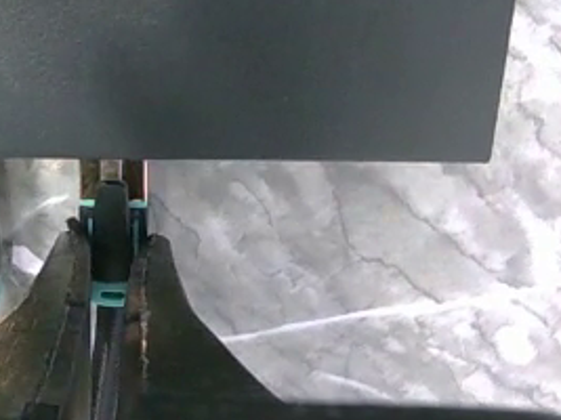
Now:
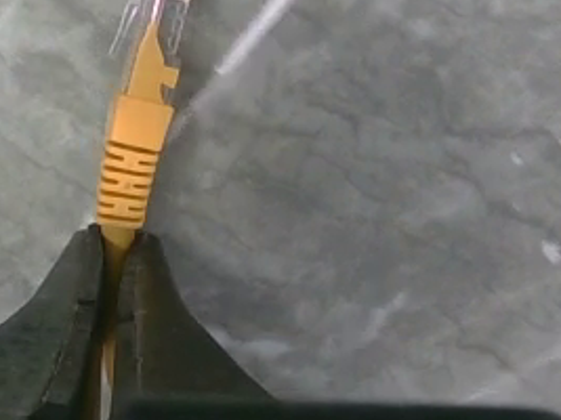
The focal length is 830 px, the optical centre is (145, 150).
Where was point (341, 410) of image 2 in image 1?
on the gripper
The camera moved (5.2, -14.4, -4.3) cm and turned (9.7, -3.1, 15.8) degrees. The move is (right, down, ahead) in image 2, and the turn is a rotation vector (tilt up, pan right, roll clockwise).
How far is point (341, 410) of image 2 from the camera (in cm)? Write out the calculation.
Same point in image 1: it moves with the camera, so can't triangulate
Depth by eye ≈ 3.4 cm
